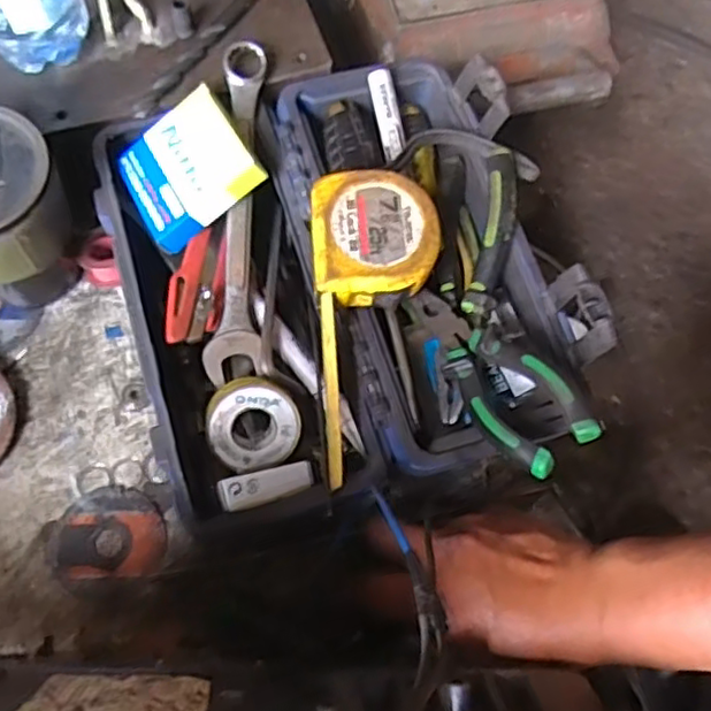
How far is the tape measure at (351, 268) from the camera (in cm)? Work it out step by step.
Edge pixels: (320, 177), (342, 485)
Real span across the line of sight ≈ 17.3 cm
Span in the image = √((342 − 320)² + (485 − 177)²) = 309 px
Focal length ≈ 730 px
Depth = focal length × real span ÷ span in the image = 730 × 17.3 ÷ 309 = 40.9 cm
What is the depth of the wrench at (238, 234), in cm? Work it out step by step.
Edge pixels: (240, 41), (233, 375)
Real span across the line of sight ≈ 21.1 cm
Span in the image = √((240 − 233)² + (375 − 41)²) = 334 px
Depth = focal length × real span ÷ span in the image = 730 × 21.1 ÷ 334 = 46.1 cm
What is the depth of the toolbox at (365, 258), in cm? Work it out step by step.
Edge pixels: (149, 397), (607, 297)
Real span across the line of sight ≈ 29.2 cm
Span in the image = √((607 − 149)² + (397 − 297)²) = 469 px
Depth = focal length × real span ÷ span in the image = 730 × 29.2 ÷ 469 = 45.4 cm
